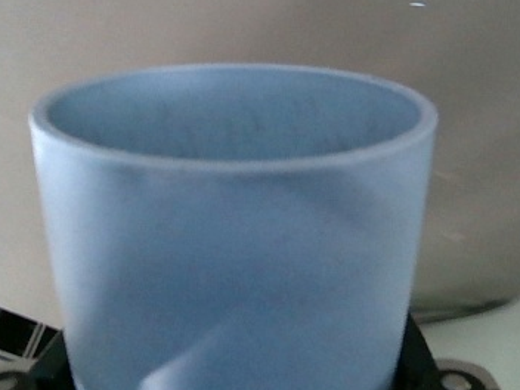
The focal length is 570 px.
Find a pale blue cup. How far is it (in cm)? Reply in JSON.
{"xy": [232, 206], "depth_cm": 8.5}
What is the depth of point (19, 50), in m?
0.68
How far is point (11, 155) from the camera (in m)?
0.85
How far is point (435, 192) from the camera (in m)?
0.77
